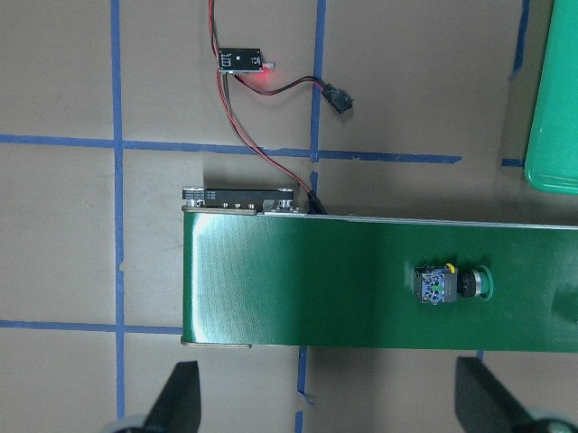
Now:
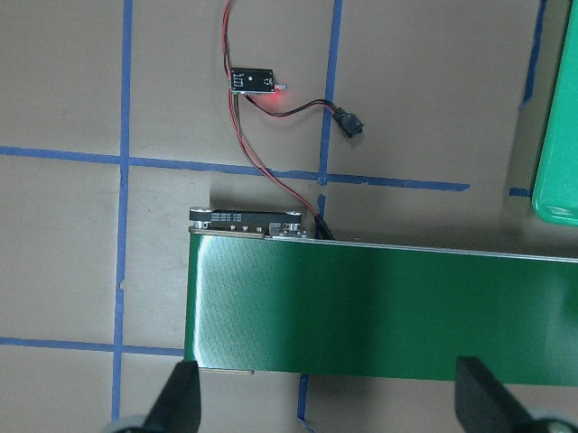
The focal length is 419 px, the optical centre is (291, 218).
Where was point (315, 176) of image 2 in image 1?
[307, 153]
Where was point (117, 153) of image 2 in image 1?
[111, 137]
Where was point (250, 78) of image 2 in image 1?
[238, 58]
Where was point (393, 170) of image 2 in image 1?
[384, 145]
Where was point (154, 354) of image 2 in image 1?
[156, 333]
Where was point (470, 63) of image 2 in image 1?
[458, 34]
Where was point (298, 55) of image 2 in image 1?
[285, 32]
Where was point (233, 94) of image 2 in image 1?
[222, 74]
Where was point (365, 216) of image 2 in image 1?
[357, 191]
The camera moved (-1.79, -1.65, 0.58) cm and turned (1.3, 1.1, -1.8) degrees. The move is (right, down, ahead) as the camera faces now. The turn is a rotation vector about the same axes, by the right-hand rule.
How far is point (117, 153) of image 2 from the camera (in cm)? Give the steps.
In image 1: (111, 137)
Lens distortion: small
Corrected for the turn = (111, 137) rotated by (-1.3, -1.1, 1.8) degrees = (105, 140)
Shift in y = 140 - 153 = -13 px
Pixels from centre = 140 - 218 = -78 px
Depth = (focal length * move down - pixels from centre * move ahead) / shift = (419 * (-1.65) - (-78) * 0.58) / (-13) = (-691.35 - (-45.24)) / (-13) = -646.11 / (-13) = 49.7 cm
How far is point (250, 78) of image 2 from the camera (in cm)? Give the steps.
In image 1: (238, 58)
Lens distortion: small
Corrected for the turn = (238, 58) rotated by (-1.3, -1.1, 1.8) degrees = (235, 67)
Shift in x = 235 - 250 = -15 px
Pixels from centre = 235 - 291 = -56 px
Depth = (focal length * move right - pixels from centre * move ahead) / shift = (419 * (-1.79) - (-56) * 0.58) / (-15) = (-750.01 - (-32.48)) / (-15) = -717.53 / (-15) = 47.8 cm
